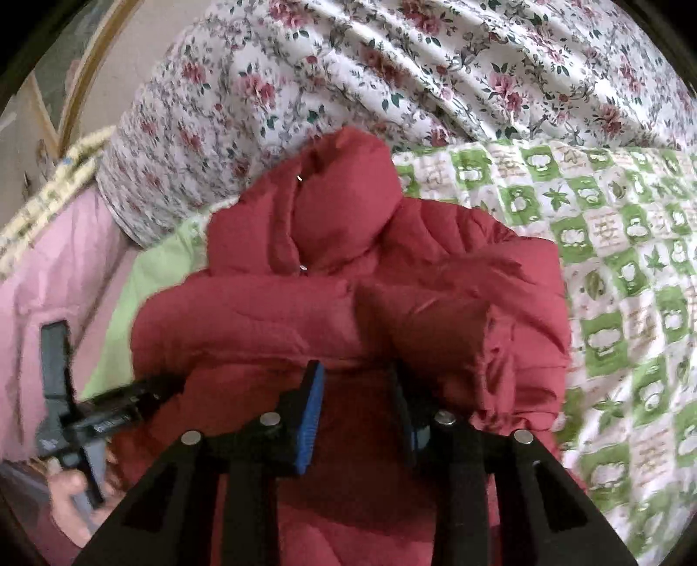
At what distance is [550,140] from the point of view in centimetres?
19.6

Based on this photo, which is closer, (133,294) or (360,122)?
(360,122)

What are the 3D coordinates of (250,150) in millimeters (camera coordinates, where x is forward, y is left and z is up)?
(299, 137, 194)

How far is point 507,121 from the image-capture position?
0.693 ft

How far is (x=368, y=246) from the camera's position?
22.1cm

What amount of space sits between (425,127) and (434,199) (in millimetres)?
86

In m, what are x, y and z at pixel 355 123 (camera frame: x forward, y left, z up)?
(0.254, -0.002, 0.193)

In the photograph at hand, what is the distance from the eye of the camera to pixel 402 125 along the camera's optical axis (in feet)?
0.790

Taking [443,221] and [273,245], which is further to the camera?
[273,245]

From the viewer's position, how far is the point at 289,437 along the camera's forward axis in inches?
2.73

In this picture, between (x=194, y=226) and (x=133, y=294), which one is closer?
(x=194, y=226)

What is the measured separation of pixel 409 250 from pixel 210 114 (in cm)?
31.3

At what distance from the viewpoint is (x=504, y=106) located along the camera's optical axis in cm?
19.9

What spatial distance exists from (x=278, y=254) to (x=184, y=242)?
302mm

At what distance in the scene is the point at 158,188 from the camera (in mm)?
364

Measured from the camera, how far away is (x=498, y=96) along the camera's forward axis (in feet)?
0.632

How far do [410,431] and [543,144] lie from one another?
0.305 meters

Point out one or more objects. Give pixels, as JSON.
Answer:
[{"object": "green patterned quilt", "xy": [619, 244]}]
